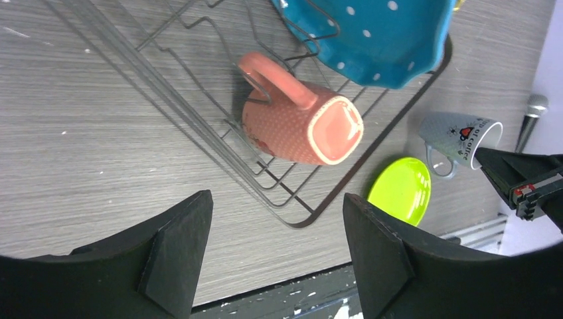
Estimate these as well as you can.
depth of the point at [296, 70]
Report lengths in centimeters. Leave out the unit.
33.8
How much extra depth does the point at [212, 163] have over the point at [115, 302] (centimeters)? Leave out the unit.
25.3
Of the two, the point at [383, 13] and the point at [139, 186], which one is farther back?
point at [139, 186]
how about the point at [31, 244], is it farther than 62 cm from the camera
no
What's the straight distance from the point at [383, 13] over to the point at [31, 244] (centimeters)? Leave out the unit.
35.7
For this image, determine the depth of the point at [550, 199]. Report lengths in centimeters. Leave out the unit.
32.8
